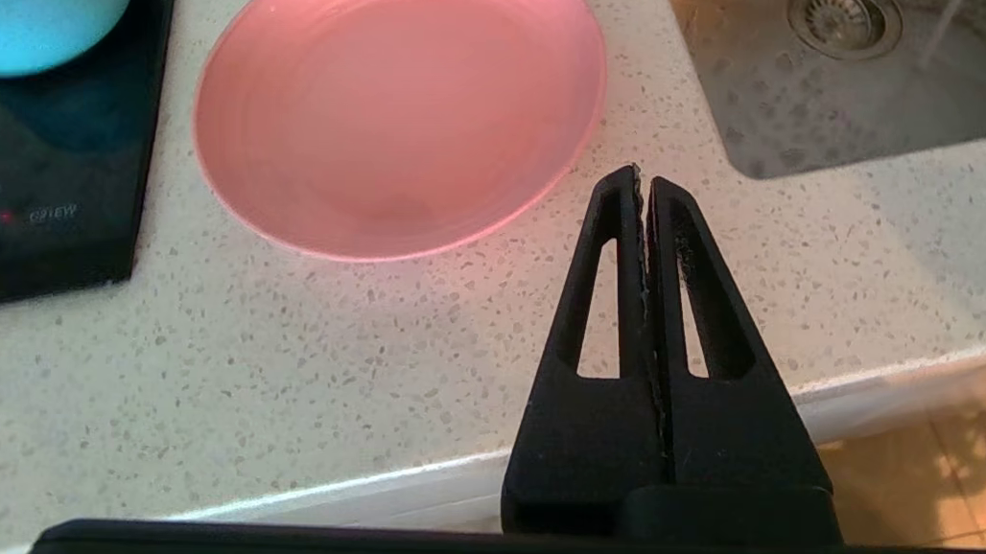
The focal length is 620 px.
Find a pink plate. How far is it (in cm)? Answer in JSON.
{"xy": [397, 91], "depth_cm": 34.7}
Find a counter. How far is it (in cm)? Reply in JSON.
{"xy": [344, 365], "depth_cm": 27.4}
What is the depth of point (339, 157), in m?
0.325
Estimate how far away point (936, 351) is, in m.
0.268
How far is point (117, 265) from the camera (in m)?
0.294
